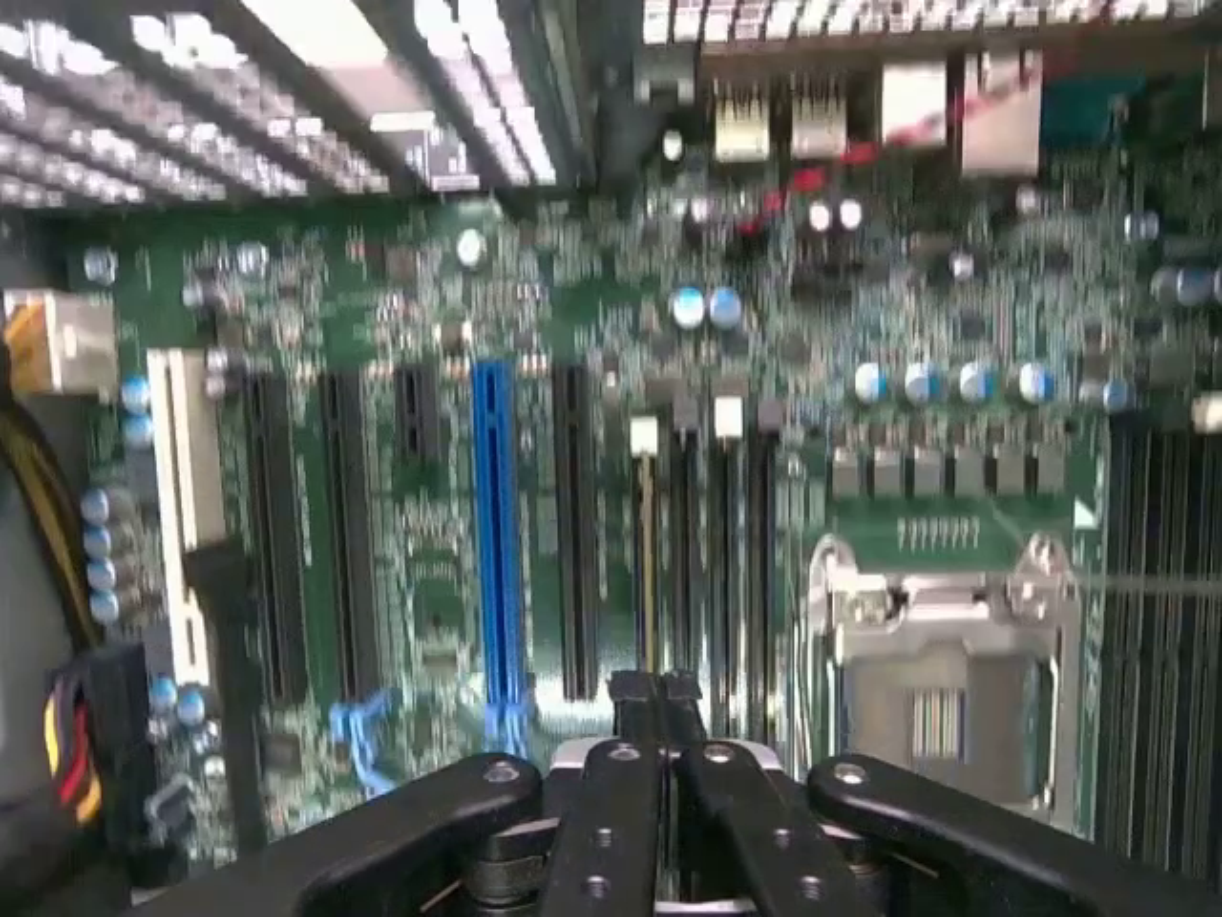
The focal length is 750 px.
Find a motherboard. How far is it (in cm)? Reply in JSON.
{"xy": [778, 453], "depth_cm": 20.0}
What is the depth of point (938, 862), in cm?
8.9
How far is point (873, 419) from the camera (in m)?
0.199
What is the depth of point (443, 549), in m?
0.207
